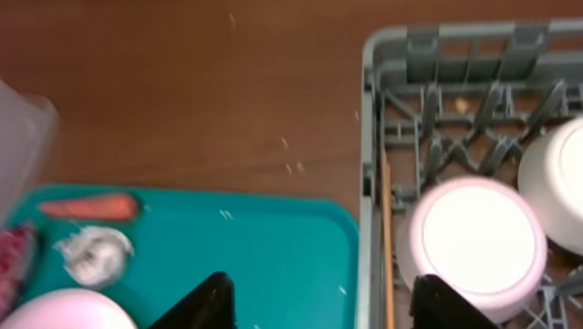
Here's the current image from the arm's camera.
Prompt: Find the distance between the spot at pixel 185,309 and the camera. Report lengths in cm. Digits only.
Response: 7.6

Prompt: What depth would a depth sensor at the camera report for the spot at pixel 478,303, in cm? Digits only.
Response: 28.7

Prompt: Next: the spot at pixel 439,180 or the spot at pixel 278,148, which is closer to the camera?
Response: spot at pixel 439,180

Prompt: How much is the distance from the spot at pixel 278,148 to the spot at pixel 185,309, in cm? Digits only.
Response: 40.4

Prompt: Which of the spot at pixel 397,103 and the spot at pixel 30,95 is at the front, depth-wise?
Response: spot at pixel 397,103

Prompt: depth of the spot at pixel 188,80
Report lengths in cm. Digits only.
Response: 54.8

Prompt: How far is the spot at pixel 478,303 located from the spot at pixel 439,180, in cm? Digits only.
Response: 15.3

